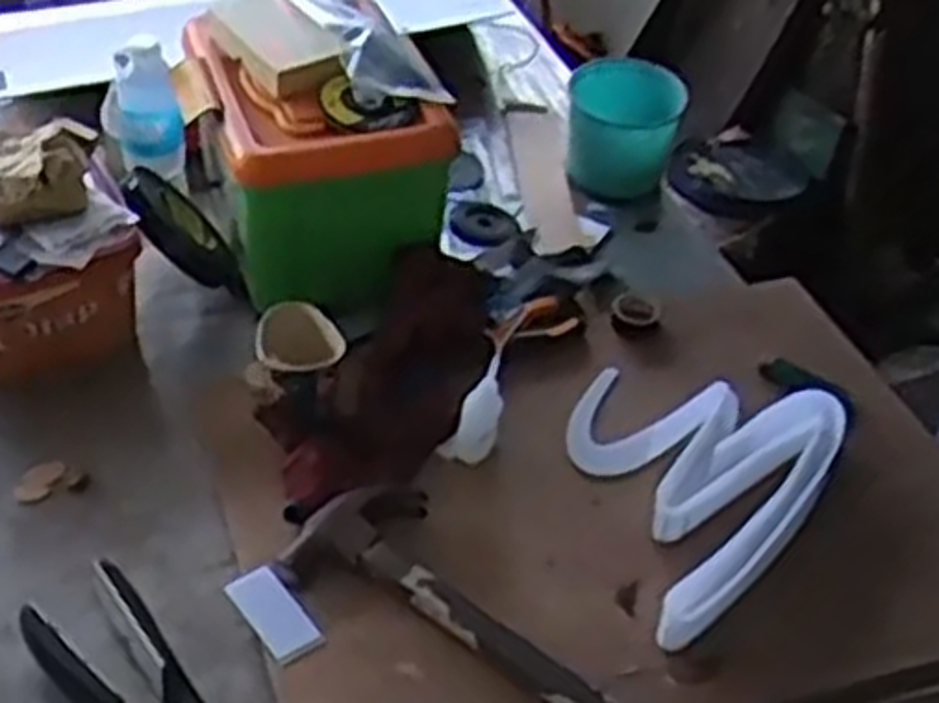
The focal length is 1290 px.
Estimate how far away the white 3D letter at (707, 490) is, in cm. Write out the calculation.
Edge pixels: (707, 386), (707, 631)
Real size: about 19.6 cm
Size in pixels = 631 - 386 = 245 px
Distance = focal length * real size / size in pixels = 1290 * 19.6 / 245 = 103.2 cm
